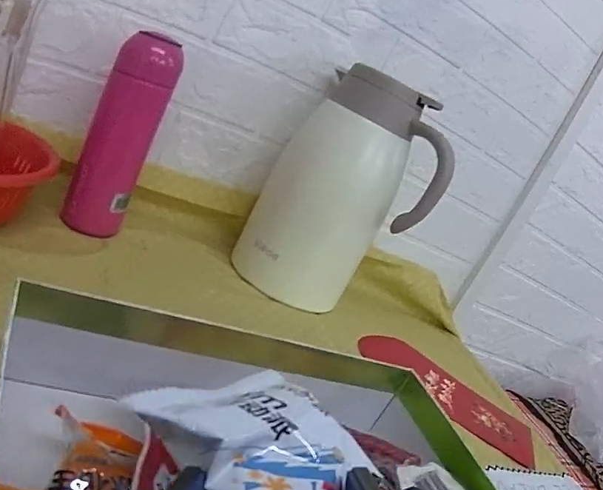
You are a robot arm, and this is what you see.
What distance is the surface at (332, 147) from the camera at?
21.6 inches.
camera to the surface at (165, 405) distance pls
6.2 inches.
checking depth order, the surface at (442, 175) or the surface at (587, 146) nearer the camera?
The surface at (442, 175).
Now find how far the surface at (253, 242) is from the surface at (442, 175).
8.2 inches.
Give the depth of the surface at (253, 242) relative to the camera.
23.1 inches.
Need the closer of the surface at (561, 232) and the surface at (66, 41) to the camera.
The surface at (66, 41).
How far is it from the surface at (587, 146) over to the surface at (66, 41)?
28.7 inches.
